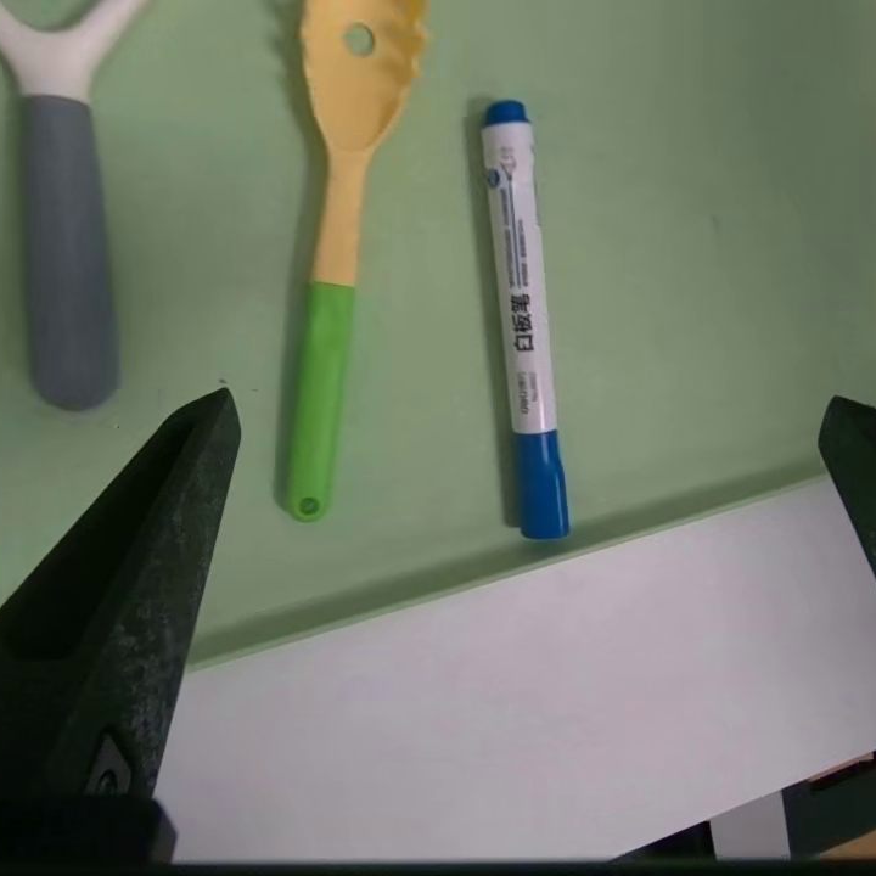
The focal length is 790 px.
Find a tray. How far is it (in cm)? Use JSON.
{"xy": [747, 119], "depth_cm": 28.7}
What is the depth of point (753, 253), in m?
0.295
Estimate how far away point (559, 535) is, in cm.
27.2
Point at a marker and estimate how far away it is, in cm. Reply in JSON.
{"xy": [510, 132], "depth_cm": 24.6}
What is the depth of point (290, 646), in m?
0.271
